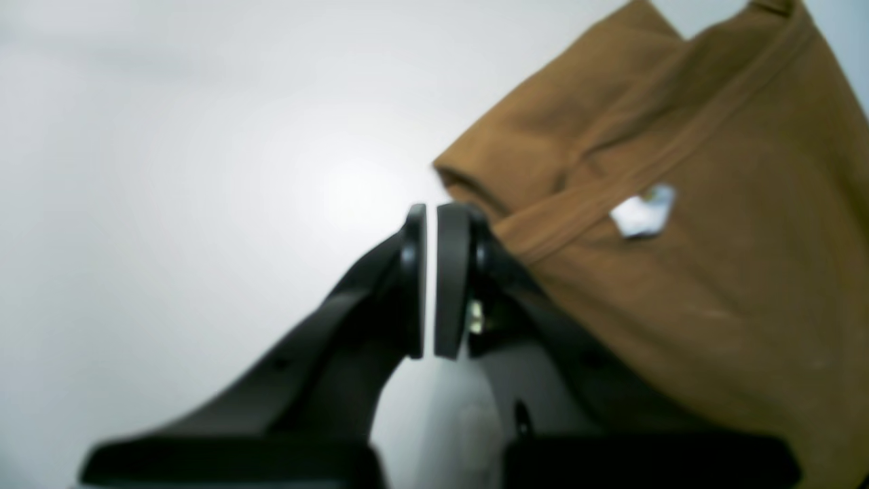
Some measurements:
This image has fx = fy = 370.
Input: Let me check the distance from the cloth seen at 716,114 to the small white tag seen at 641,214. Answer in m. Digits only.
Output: 0.061
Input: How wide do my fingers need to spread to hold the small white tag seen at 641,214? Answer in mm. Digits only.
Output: 18
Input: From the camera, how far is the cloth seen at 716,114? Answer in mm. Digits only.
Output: 165
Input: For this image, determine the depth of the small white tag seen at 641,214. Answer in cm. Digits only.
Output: 15.7
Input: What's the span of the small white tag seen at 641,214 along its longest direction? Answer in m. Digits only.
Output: 0.026
